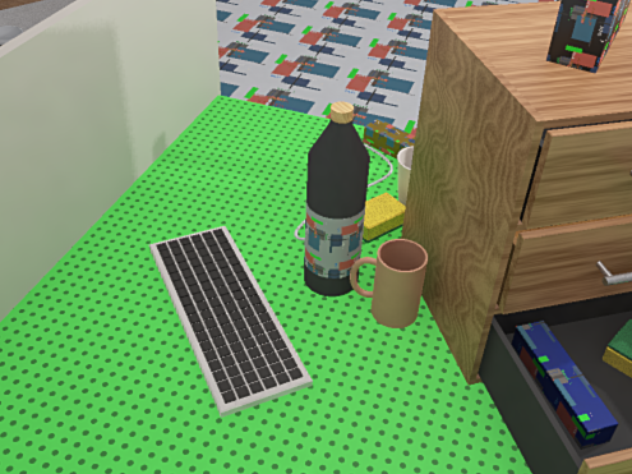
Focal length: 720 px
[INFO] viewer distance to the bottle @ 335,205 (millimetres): 1011
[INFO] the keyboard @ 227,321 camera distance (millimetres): 1058
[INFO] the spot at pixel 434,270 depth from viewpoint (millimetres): 1066
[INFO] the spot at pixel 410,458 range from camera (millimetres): 913
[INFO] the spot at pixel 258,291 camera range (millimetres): 1110
